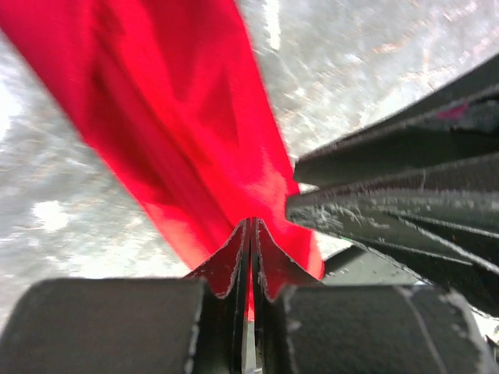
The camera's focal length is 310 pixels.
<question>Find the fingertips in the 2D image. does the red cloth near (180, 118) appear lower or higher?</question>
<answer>The red cloth near (180, 118) is higher in the 2D image.</answer>
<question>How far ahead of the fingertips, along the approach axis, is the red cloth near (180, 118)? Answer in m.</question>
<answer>About 0.040 metres along the axis.</answer>
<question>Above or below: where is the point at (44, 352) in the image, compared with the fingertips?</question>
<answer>The point at (44, 352) appears below the fingertips in the image.</answer>
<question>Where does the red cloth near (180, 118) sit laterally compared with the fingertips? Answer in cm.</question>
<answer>For the red cloth near (180, 118): 3.4 centimetres left.</answer>
